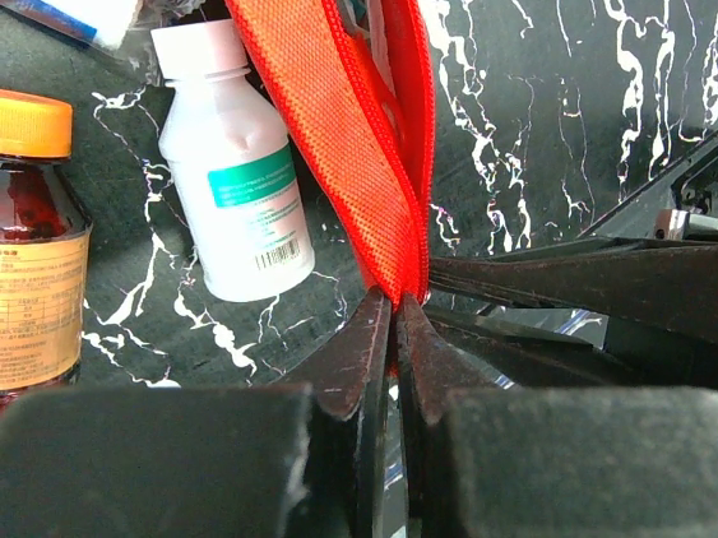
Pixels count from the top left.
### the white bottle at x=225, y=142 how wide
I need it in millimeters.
41mm

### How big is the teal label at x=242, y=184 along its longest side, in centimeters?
3.1cm

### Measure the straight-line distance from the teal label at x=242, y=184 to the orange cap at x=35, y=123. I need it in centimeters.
6.2cm

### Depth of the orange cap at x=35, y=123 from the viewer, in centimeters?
14.5cm

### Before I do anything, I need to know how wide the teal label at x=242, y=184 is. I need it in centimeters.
1.3cm

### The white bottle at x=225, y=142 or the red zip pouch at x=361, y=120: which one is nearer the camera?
The red zip pouch

